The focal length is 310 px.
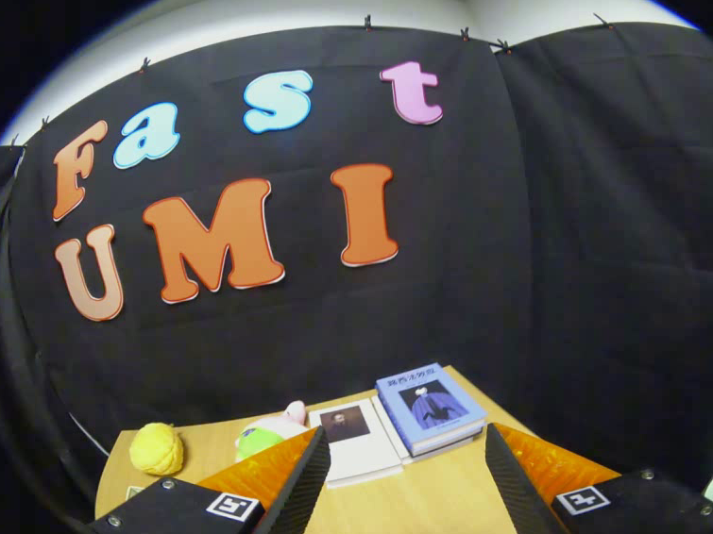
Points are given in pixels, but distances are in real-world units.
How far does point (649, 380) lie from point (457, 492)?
692mm

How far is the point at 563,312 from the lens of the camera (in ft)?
2.738

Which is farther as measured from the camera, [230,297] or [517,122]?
[517,122]

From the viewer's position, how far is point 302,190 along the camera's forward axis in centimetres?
78.5

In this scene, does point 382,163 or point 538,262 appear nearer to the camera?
point 382,163

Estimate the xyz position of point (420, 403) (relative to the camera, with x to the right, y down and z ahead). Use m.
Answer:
(0.121, 0.310, 0.550)

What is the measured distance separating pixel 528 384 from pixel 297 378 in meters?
0.867

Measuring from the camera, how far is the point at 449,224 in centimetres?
88.3

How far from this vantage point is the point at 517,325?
0.966 metres

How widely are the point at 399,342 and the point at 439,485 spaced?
1.725 feet

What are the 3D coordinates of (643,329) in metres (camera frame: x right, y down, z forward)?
(0.786, 0.173, 0.564)

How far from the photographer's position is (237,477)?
85 millimetres

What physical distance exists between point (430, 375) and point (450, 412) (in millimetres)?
153

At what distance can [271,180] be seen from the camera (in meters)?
0.765

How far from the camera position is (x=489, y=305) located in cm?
93.3

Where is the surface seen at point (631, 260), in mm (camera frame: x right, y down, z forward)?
(742, -50, 604)

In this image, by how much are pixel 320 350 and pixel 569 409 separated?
0.906m

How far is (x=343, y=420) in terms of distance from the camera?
0.622 metres

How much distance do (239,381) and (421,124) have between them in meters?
1.013

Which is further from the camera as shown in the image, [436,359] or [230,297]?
[436,359]

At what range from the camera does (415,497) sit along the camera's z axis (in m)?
0.382
